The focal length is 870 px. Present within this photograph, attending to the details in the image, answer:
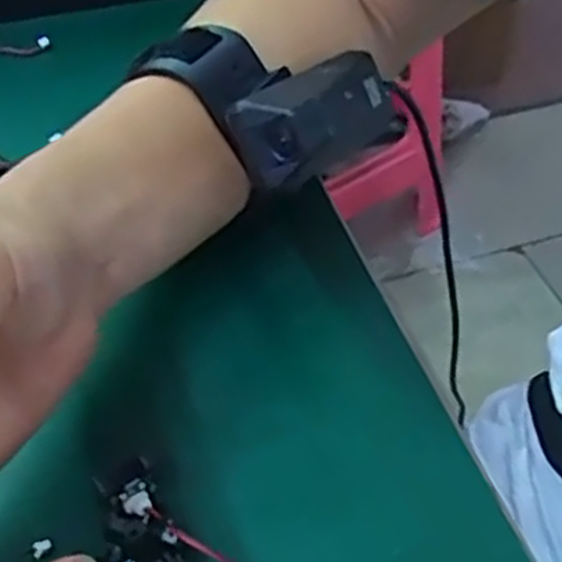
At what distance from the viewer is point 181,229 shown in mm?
299

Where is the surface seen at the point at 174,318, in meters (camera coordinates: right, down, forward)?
(-0.039, 0.013, 0.310)

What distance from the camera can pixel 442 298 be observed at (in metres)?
1.284

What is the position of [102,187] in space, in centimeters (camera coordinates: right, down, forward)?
(-5.5, -2.9, 26.6)

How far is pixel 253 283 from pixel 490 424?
18.7cm

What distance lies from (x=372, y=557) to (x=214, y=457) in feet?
0.200

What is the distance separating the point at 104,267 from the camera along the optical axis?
264mm

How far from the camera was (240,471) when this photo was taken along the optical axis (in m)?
0.283

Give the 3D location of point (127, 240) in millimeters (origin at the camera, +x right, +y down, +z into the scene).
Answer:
(-49, -13, 274)

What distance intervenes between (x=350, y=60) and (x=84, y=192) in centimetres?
11.5

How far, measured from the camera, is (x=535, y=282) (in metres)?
1.345

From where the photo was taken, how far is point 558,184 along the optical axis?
1.450m

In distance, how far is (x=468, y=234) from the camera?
4.482ft

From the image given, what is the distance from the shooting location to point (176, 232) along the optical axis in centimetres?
29.7

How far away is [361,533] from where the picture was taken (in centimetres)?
26.4
